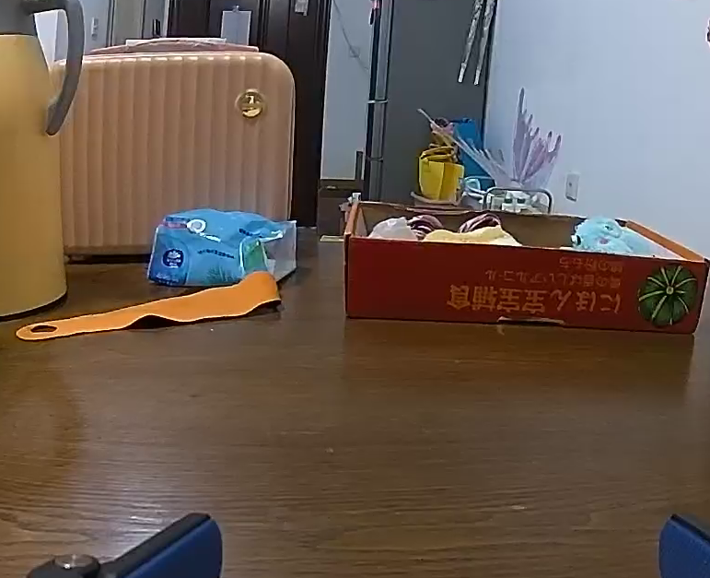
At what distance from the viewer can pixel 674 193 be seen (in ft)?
5.09

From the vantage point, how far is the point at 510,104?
2.88m

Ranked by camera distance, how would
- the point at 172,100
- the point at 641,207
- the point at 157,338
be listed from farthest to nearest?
1. the point at 641,207
2. the point at 172,100
3. the point at 157,338

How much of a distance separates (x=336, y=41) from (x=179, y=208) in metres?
4.38

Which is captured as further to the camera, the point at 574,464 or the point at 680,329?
the point at 680,329

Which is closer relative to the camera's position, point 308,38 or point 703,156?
point 703,156

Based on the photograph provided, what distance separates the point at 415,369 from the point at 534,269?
0.519ft

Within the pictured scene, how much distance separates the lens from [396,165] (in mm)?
3365

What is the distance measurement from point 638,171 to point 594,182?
29.2cm

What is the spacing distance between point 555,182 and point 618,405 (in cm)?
204.6

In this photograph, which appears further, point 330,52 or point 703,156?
point 330,52

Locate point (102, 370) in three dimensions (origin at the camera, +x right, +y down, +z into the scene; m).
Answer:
(-0.177, 0.053, 0.458)

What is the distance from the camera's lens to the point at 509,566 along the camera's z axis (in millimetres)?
264

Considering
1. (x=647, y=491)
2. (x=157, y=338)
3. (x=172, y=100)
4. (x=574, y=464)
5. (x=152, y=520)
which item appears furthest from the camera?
(x=172, y=100)

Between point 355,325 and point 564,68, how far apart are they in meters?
2.03

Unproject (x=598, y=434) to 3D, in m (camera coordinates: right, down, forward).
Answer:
(0.143, 0.086, 0.384)

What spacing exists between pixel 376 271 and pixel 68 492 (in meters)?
0.33

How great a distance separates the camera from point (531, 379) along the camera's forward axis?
46.9 centimetres

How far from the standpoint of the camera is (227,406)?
1.353 ft

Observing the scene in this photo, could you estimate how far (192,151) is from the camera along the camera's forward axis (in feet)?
2.44

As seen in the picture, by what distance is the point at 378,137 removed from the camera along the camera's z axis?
10.969 ft

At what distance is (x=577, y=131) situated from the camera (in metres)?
2.16

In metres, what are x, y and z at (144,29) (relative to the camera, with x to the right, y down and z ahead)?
(-1.409, -1.699, 4.160)
